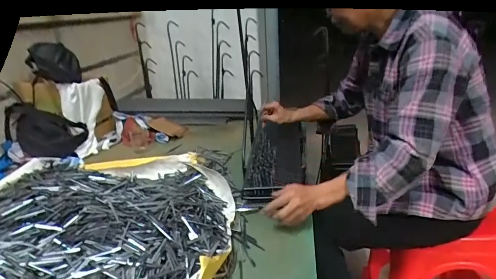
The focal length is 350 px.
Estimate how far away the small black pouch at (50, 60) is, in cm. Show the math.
Opposite edges: (25, 62), (79, 62)
Real size ~ 19.4 cm
Apparent size = 79 - 25 = 54 px
Distance = focal length * real size / apparent size = 350 * 19.4 / 54 = 125.7 cm
